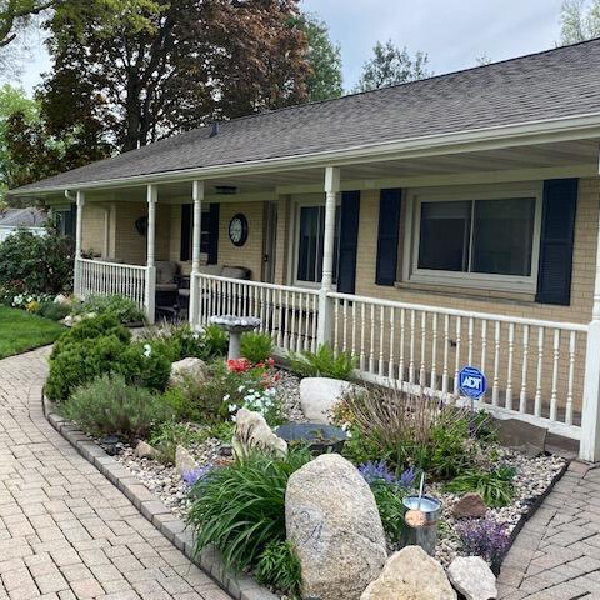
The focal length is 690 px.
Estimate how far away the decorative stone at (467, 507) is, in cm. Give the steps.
Endpoints: (452, 507), (487, 507)
Real span ~ 20.8 cm
Span in the image = 487 - 452 = 35 px
Depth = focal length * real span / span in the image = 690 * 20.8 / 35 = 410.1 cm
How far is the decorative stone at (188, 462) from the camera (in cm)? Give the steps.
Endpoints: (177, 445), (194, 470)
Real span ~ 22.6 cm
Span in the image = sqrt((194 - 177)**2 + (470 - 445)**2) = 30 px
Depth = focal length * real span / span in the image = 690 * 22.6 / 30 = 519.8 cm
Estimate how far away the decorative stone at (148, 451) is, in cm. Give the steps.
Endpoints: (135, 446), (158, 457)
Real span ~ 20.1 cm
Span in the image = sqrt((158 - 135)**2 + (457 - 446)**2) = 25 px
Depth = focal length * real span / span in the image = 690 * 20.1 / 25 = 554.8 cm
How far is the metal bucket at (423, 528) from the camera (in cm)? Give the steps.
Endpoints: (427, 496), (427, 553)
Real span ~ 29.1 cm
Span in the image = 553 - 496 = 57 px
Depth = focal length * real span / span in the image = 690 * 29.1 / 57 = 352.3 cm
